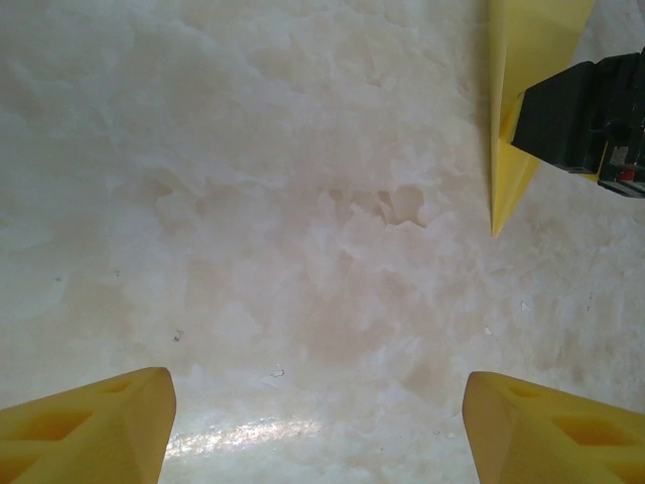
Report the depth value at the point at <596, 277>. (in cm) I'd say 39.8 centimeters.
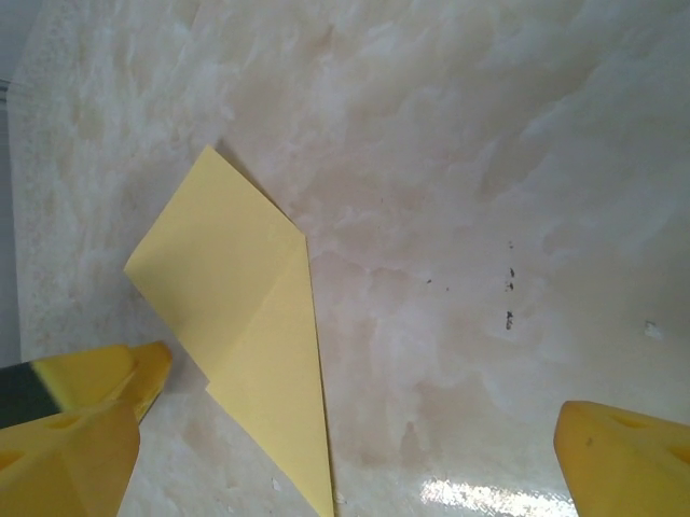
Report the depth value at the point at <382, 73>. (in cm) I'd say 17.9 centimeters.
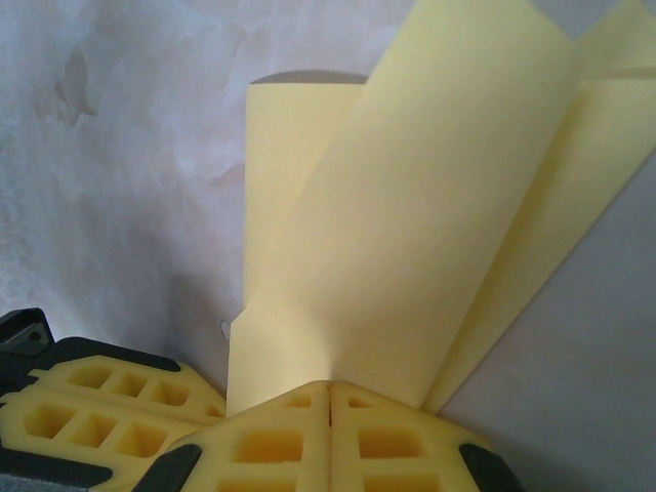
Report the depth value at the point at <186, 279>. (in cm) I'd say 13.1 centimeters.
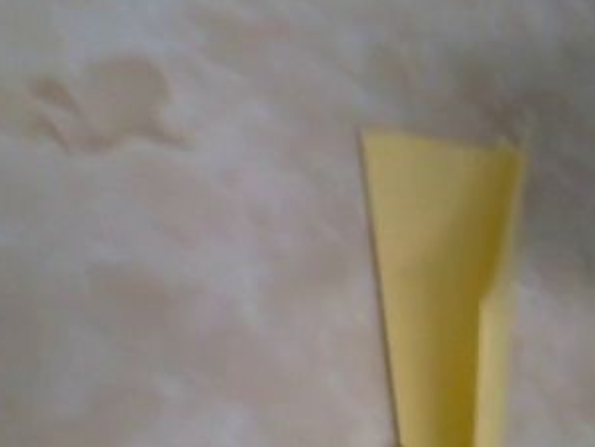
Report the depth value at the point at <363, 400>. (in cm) I'd say 23.1 centimeters.
